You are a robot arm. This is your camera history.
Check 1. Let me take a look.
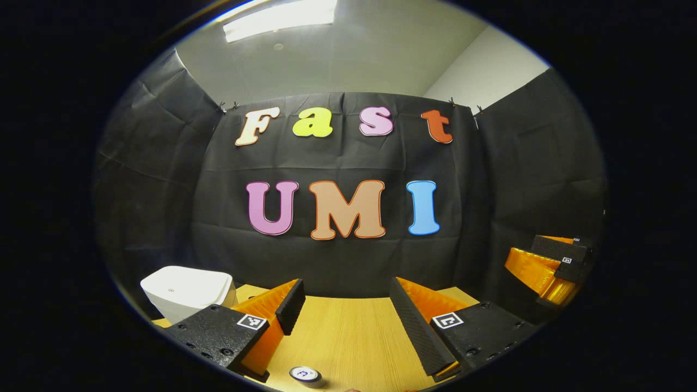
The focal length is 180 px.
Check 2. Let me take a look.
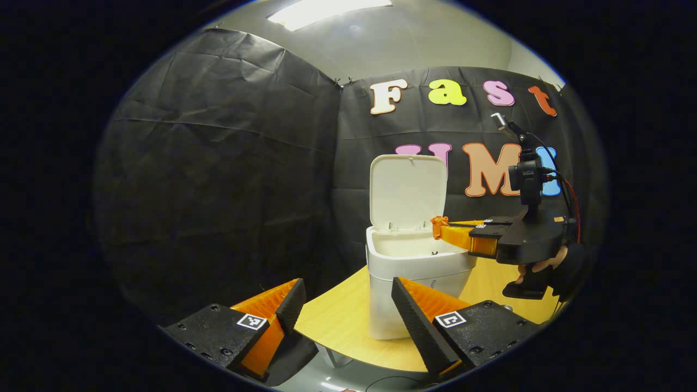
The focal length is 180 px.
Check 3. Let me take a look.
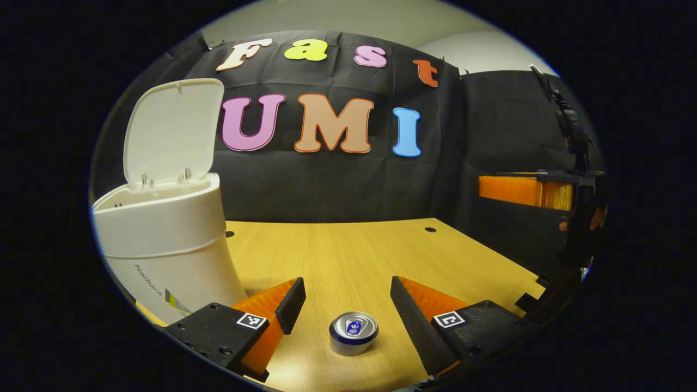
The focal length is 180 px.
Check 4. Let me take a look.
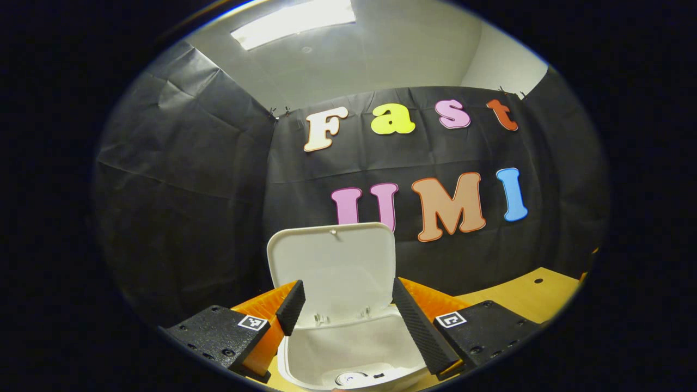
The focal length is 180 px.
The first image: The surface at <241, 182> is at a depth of 83.1 cm.
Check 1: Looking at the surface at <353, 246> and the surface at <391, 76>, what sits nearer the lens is the surface at <353, 246>.
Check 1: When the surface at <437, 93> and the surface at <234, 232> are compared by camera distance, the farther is the surface at <437, 93>.
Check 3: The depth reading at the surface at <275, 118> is 64.1 cm.
